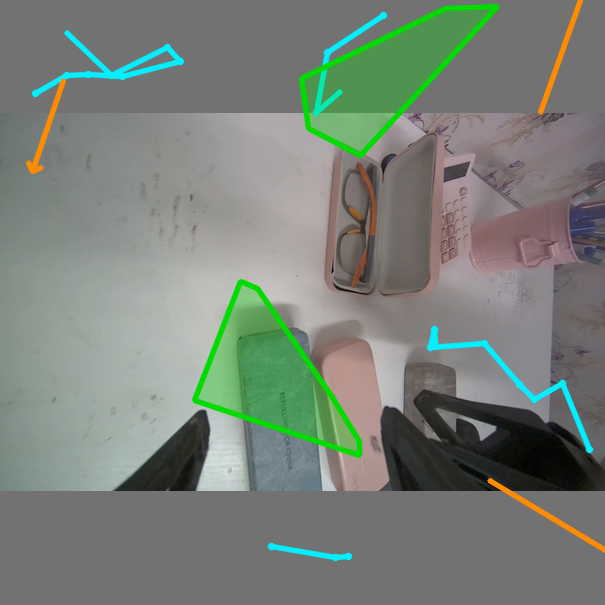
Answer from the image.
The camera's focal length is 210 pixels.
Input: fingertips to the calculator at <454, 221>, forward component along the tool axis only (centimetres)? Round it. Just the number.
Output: 29
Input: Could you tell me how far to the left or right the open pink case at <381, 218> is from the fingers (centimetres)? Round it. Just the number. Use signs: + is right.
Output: 10
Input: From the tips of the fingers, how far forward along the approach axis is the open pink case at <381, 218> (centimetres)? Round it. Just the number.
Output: 22
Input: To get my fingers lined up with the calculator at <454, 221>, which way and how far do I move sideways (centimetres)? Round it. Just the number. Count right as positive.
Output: 24
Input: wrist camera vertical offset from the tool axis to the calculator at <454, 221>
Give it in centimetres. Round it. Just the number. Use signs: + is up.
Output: 4
